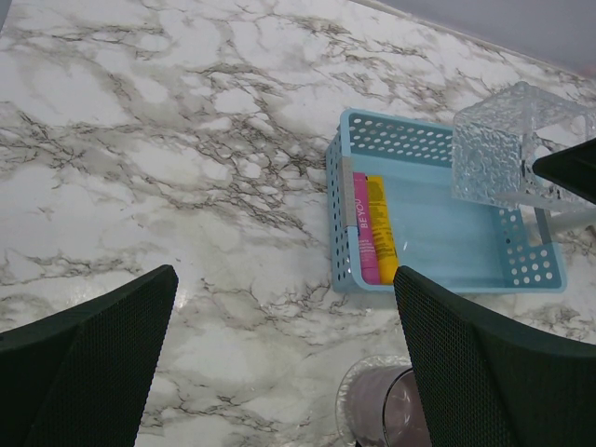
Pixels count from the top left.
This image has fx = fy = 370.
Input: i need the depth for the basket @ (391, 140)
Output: Roughly 0.475m.
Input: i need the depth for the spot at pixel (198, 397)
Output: Roughly 0.356m.
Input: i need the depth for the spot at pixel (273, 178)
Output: Roughly 0.456m.
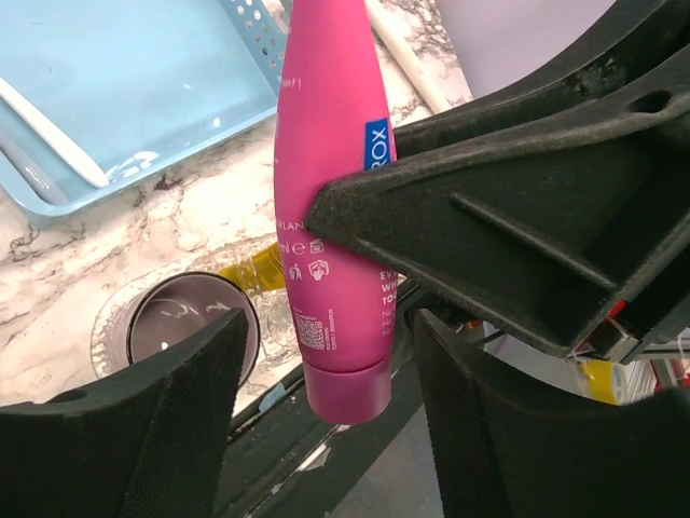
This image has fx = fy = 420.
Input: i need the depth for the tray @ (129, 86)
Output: Roughly 0.359m.
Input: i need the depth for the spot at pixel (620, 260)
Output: Roughly 0.106m.
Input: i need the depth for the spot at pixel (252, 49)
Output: Roughly 0.441m.
